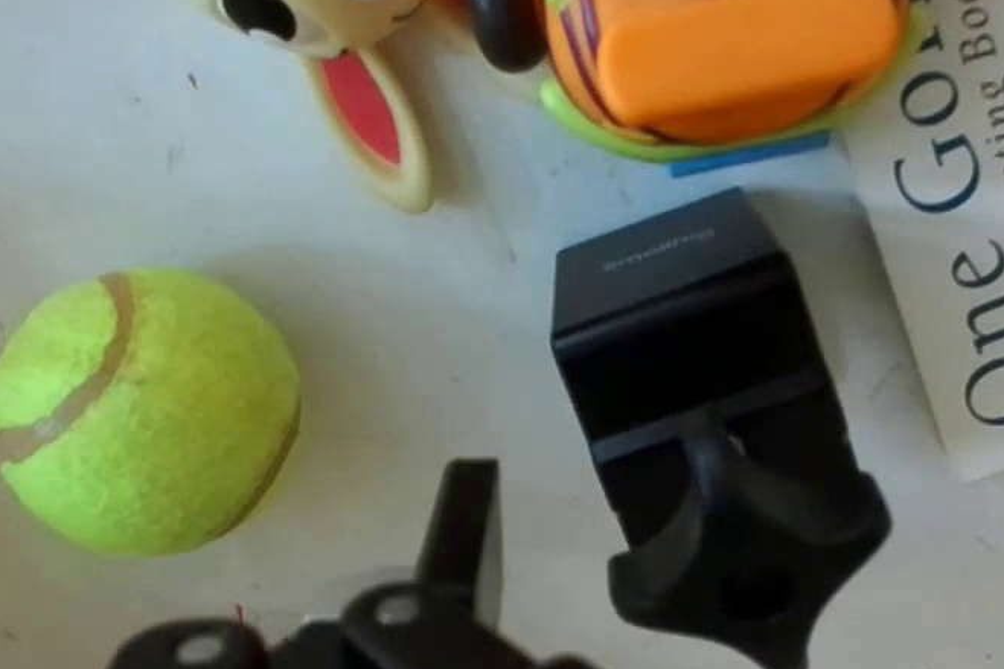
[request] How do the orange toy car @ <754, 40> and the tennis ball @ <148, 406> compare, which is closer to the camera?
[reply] orange toy car
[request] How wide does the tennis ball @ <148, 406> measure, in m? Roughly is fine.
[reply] 0.06
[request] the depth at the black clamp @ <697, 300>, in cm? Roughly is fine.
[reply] 20
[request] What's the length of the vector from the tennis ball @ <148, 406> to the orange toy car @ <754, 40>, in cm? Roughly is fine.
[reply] 13
